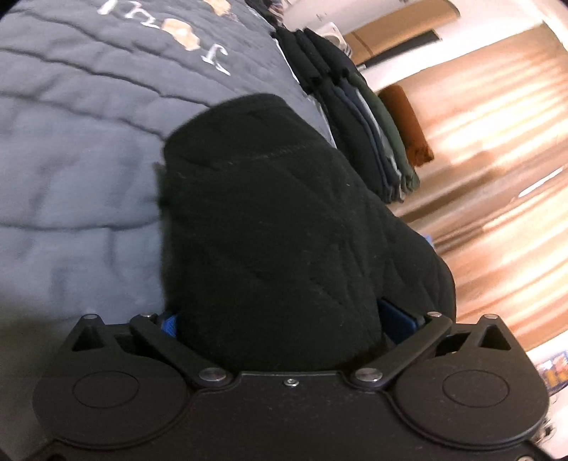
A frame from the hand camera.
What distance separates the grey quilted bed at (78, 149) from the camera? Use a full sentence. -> The distance between the lens and the grey quilted bed at (78, 149) is 3.7 inches.
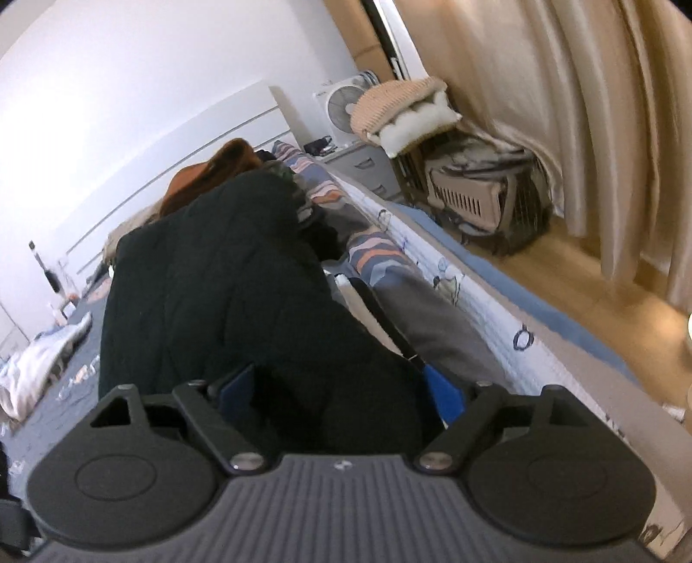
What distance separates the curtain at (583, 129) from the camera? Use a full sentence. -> The distance between the lens and the curtain at (583, 129) is 20.8 inches.
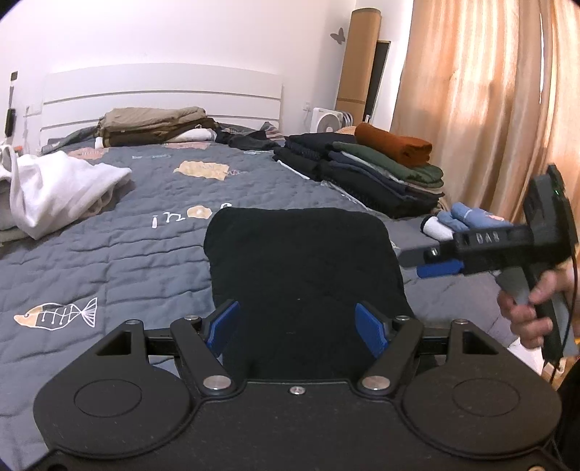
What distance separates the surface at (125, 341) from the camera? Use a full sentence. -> The distance between the lens and the surface at (125, 341) is 3.0 inches.
